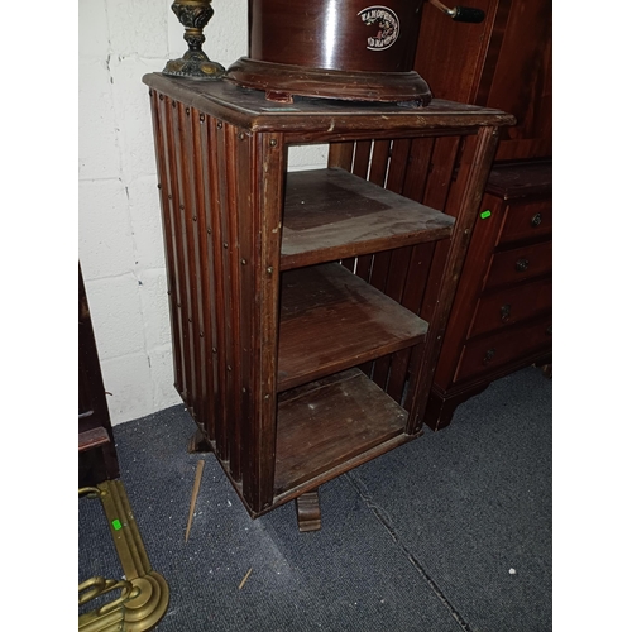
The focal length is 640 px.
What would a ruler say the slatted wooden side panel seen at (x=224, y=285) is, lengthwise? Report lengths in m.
0.668 m
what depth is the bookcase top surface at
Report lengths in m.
0.927 m
